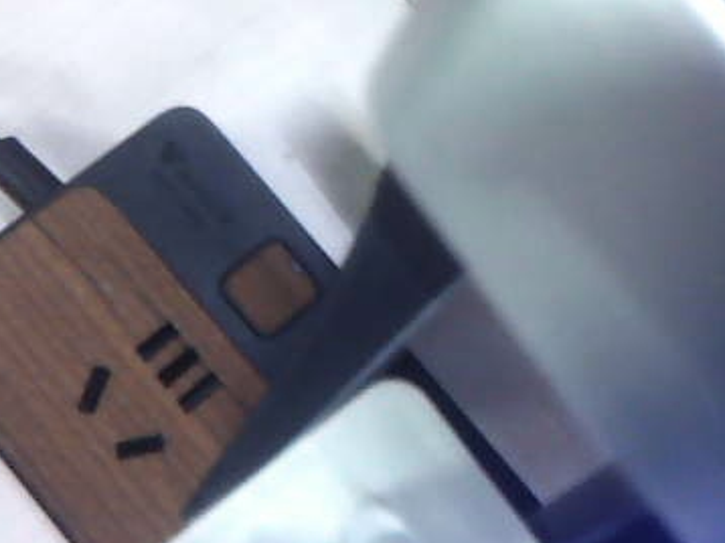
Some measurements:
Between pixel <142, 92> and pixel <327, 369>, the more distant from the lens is pixel <142, 92>.
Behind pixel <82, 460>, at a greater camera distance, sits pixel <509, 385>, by 4.3 centimeters.
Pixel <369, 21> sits 22.7 centimeters from the camera.
